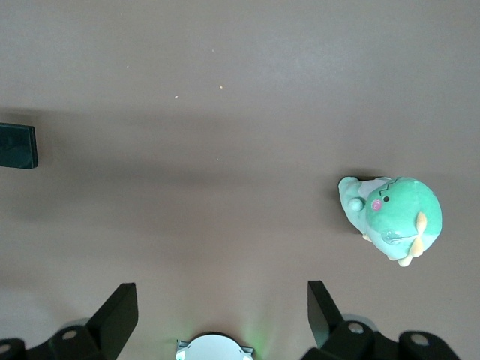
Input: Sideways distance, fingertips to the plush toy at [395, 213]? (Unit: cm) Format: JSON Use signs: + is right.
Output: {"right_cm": 22.9}
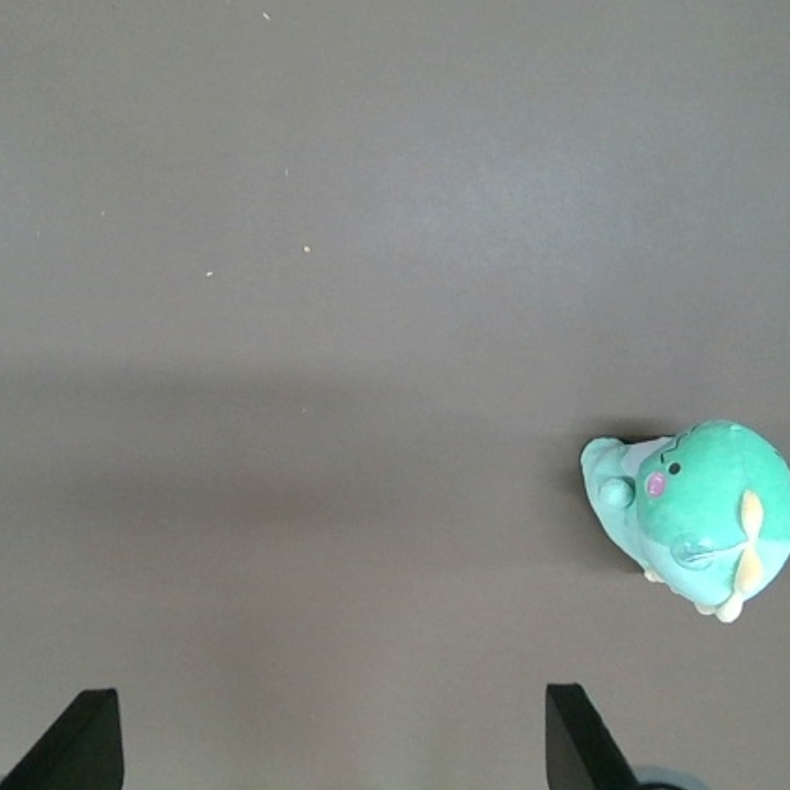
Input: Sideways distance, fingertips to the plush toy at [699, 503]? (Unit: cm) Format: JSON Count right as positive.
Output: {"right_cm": 21.4}
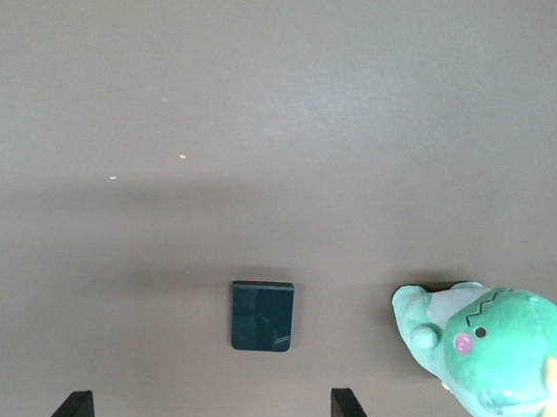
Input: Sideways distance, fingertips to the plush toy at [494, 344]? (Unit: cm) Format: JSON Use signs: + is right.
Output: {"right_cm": 20.9}
